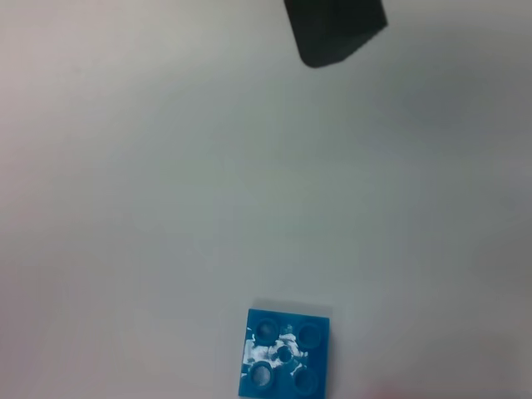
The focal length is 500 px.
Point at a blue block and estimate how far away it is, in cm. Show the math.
Location: (285, 344)
Opposite edges: (243, 352), (327, 361)
Apparent size = sqrt((327 - 243)^2 + (361 - 352)^2) = 84 px
True size: about 3.1 cm
Depth = focal length * true size / apparent size = 500 * 3.1 / 84 = 18.5 cm
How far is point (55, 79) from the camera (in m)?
0.232
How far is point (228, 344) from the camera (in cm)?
19.4
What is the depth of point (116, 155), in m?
0.220
